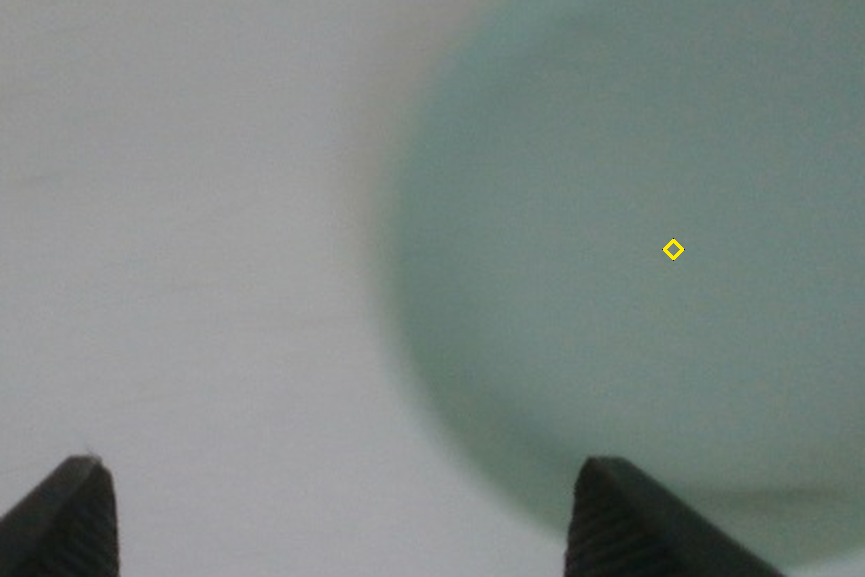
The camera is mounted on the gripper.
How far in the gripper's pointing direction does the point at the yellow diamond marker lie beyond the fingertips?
16.4 centimetres
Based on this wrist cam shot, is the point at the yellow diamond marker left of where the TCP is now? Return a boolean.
false
